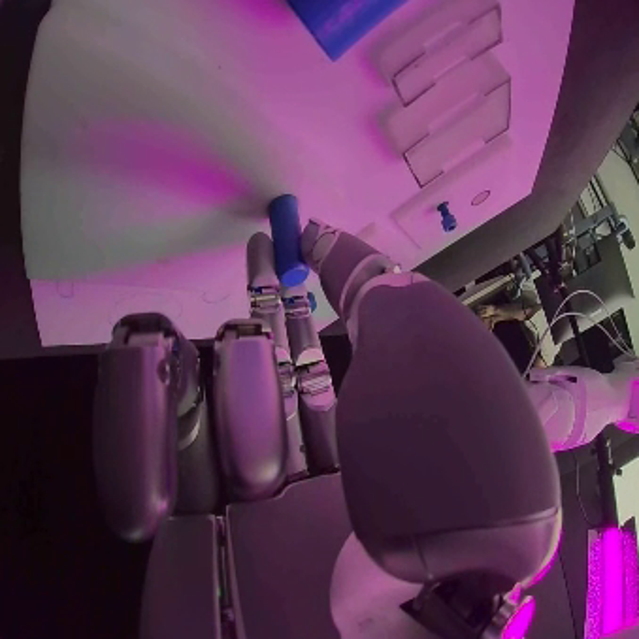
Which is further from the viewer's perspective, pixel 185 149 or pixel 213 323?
pixel 213 323

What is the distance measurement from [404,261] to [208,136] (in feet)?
0.812

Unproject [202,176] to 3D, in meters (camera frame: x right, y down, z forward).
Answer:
(-0.058, -0.055, 0.110)

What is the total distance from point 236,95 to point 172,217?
2.58 inches

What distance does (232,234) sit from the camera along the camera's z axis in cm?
15.5

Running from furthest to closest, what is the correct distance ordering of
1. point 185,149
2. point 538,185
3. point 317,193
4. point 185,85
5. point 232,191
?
1. point 538,185
2. point 317,193
3. point 232,191
4. point 185,149
5. point 185,85

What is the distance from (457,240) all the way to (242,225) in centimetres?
27.9

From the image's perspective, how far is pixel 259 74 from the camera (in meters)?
0.079

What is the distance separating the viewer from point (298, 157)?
122 mm

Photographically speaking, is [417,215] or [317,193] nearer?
[317,193]

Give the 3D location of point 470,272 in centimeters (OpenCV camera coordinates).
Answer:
(35.0, -9.1, 51.8)

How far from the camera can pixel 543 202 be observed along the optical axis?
292mm

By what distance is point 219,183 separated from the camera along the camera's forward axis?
0.386ft

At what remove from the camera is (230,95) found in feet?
0.271

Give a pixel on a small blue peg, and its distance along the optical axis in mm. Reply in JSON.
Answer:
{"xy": [287, 236], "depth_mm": 130}

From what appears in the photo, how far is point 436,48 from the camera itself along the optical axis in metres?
0.072

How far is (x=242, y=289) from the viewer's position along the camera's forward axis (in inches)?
8.61

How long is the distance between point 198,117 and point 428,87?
0.098 metres
